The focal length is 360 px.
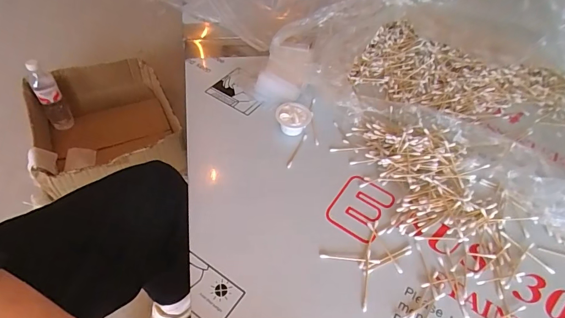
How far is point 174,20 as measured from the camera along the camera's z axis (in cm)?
131.4

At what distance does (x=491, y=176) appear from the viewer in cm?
50.5

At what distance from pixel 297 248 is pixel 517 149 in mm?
362

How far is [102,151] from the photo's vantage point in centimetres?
105.3

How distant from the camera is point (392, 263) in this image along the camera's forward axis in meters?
0.428

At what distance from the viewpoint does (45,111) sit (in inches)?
40.84

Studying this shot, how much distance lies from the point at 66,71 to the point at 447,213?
43.31 inches

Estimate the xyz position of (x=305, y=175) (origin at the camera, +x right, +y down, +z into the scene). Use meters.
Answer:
(0.033, 0.023, 0.503)

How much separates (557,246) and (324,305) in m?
0.321

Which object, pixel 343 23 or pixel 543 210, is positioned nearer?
pixel 543 210

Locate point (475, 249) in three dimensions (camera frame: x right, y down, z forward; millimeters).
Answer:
(242, 114, 449)

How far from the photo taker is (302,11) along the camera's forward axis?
2.403 feet

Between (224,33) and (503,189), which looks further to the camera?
(224,33)

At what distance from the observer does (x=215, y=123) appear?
0.559 meters

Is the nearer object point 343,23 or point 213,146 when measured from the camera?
point 213,146

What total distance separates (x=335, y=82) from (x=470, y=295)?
1.145 feet

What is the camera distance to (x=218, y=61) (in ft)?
2.140

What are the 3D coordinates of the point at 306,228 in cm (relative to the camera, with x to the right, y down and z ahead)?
(3.1, 8.9, 45.4)

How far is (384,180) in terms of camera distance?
503 mm

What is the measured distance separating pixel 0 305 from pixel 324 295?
0.289 meters

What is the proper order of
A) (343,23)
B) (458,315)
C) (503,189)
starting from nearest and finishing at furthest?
(458,315) → (503,189) → (343,23)

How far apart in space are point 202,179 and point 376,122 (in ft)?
0.908

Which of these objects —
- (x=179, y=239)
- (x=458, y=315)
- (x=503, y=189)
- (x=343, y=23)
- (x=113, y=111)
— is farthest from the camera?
(x=113, y=111)
